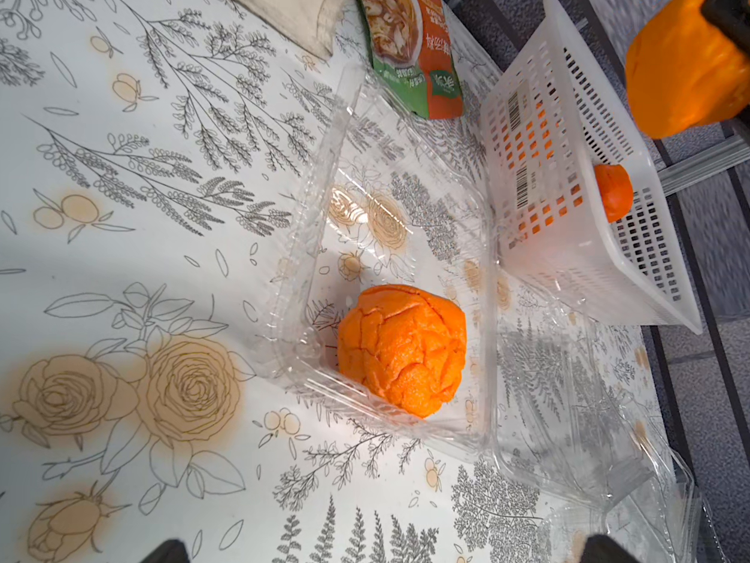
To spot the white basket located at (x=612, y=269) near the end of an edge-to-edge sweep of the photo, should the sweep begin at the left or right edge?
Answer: Left.
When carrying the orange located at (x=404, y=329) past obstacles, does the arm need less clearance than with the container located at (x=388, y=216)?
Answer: Yes.
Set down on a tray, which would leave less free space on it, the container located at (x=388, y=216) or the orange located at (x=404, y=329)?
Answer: The container.
